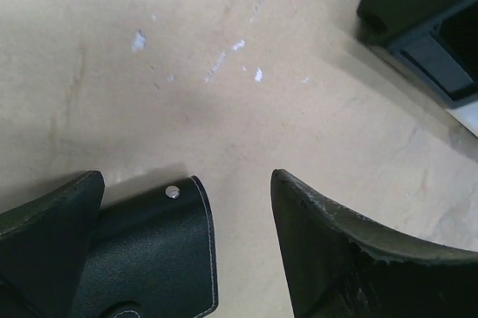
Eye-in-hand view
Q1. How far away from the fingertips is the card holder @ (151, 257)? [cm] Round it. Leave out the unit.
A1. 4

